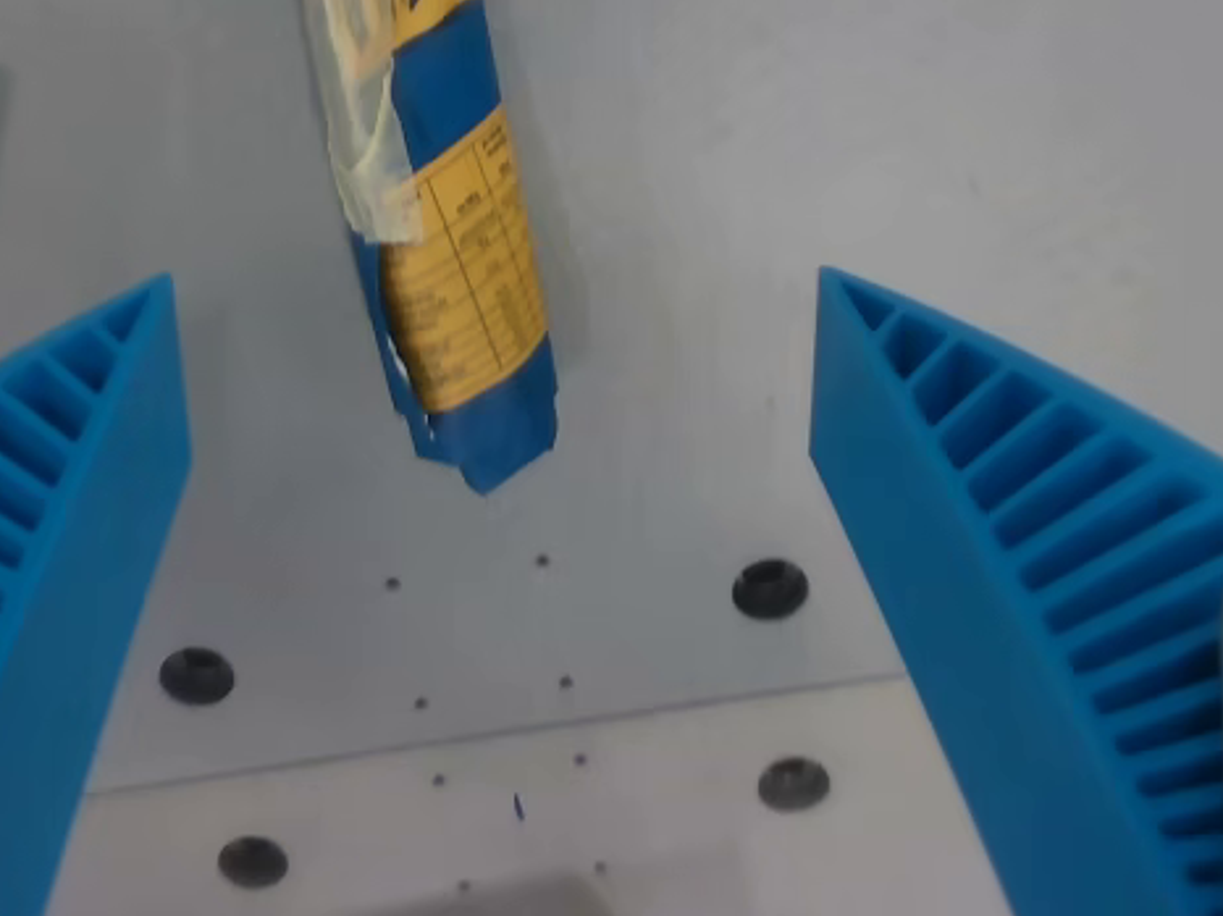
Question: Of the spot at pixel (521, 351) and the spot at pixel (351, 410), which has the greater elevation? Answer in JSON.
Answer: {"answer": "spot at pixel (521, 351)"}

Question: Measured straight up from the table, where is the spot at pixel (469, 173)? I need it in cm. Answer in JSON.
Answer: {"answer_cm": 2.4}

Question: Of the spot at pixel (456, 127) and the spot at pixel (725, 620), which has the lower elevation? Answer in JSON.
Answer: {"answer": "spot at pixel (725, 620)"}

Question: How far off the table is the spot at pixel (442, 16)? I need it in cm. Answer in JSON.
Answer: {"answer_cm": 1.5}

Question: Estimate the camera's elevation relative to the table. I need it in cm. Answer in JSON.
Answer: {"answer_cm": 31.2}

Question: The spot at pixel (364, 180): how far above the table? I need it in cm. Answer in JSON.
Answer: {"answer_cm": 3.7}

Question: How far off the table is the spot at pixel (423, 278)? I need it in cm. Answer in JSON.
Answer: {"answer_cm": 3.5}

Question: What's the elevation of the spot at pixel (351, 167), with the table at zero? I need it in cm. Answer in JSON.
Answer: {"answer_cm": 3.4}

